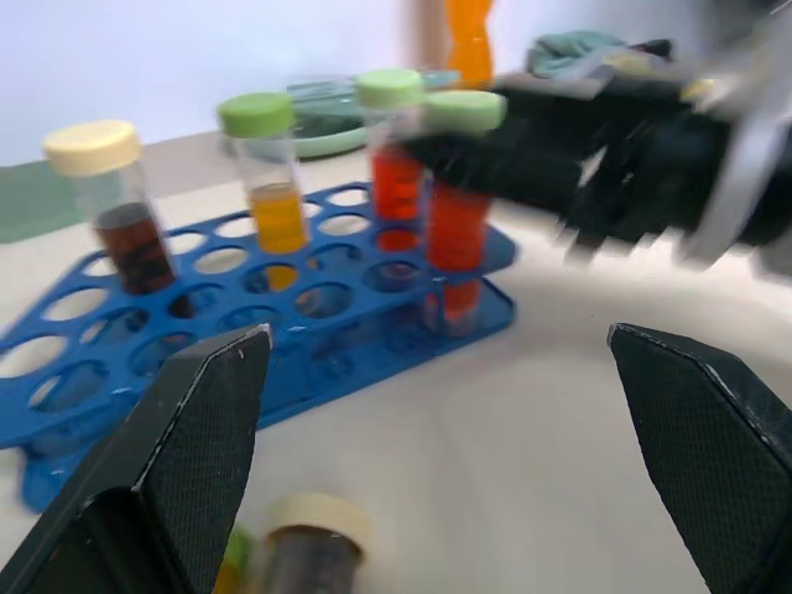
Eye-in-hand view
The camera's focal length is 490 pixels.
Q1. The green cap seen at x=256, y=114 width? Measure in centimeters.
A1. 3.2 centimeters, roughly.

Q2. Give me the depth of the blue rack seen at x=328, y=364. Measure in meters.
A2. Looks like 0.249 meters.

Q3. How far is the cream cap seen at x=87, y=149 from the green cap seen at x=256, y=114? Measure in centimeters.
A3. Looks like 6.9 centimeters.

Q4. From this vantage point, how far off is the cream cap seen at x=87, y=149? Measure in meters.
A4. Its depth is about 0.194 meters.

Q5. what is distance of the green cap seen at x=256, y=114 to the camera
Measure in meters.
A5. It's roughly 0.214 meters from the lens.

